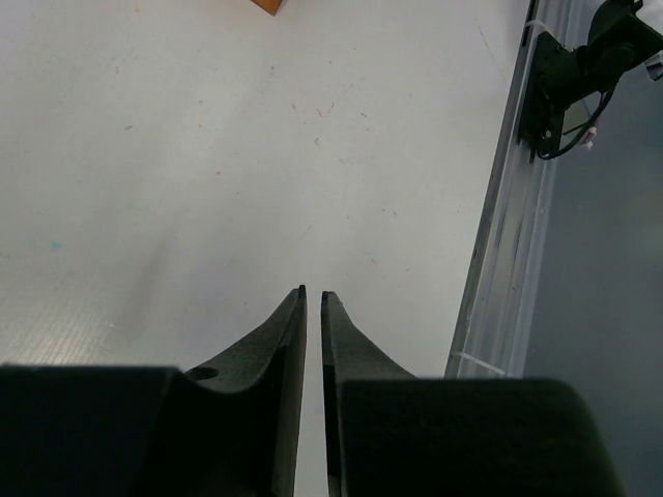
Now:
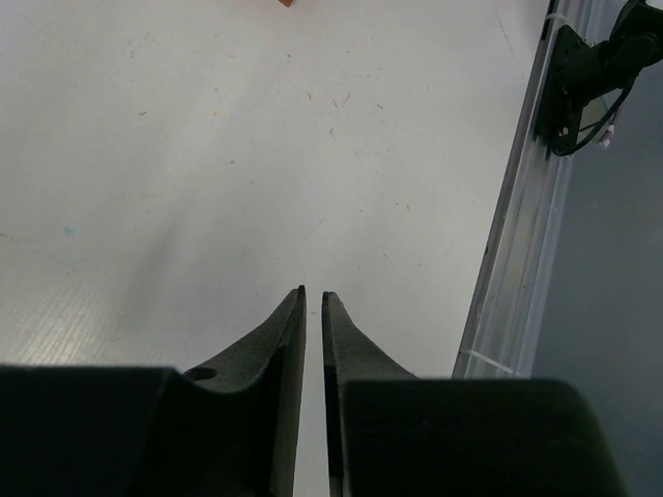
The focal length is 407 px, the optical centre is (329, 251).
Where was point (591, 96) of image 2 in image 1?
[572, 100]
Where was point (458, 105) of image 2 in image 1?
[441, 111]
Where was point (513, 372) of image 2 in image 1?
[505, 373]
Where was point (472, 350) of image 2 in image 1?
[463, 352]
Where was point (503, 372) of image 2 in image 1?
[495, 373]
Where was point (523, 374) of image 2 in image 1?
[515, 375]
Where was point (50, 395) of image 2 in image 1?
on the gripper
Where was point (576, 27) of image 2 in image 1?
[555, 33]
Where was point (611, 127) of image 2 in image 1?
[593, 129]
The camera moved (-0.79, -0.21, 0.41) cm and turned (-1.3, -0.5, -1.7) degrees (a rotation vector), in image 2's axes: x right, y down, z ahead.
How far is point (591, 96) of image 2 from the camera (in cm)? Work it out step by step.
Match in image 1: (572, 100)
Lens distortion: small
Without the rotation = (572, 100) rotated by (1.3, 0.5, 1.7) degrees = (584, 96)
Parallax in x = 584 - 591 = -7 px, too small to triangulate
Depth by eye: about 52.6 cm
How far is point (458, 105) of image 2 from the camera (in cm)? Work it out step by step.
Match in image 1: (441, 111)
Lens distortion: small
Without the rotation = (441, 111) rotated by (1.3, 0.5, 1.7) degrees = (450, 104)
Parallax in x = 450 - 458 = -8 px, too small to triangulate
Depth by eye: about 46.9 cm
